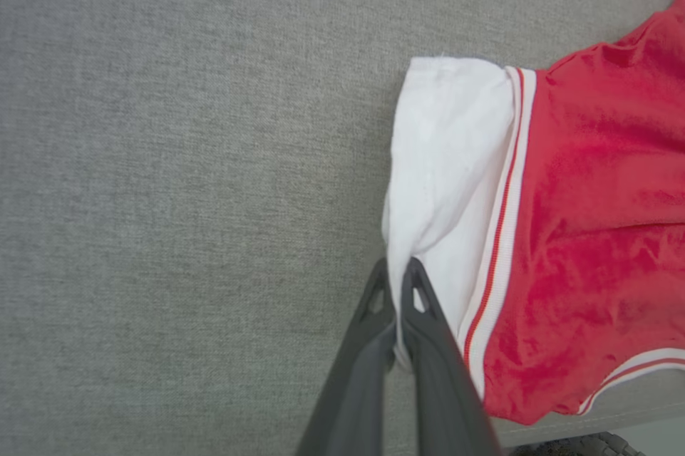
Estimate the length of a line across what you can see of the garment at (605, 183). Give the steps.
True span ≈ 19.2 cm
Opposite edges: (576, 53), (648, 372)
Span in the image = √((648 - 576)² + (372 - 53)²) = 327 px
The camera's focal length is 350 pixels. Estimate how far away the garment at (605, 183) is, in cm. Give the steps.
Distance from the camera = focal length × true span / span in the image = 350 × 19.2 / 327 = 20.6 cm
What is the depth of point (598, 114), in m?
0.187
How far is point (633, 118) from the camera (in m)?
0.192
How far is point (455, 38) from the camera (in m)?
0.173
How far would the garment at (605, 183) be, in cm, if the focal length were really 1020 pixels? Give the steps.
Distance from the camera = focal length × true span / span in the image = 1020 × 19.2 / 327 = 59.9 cm
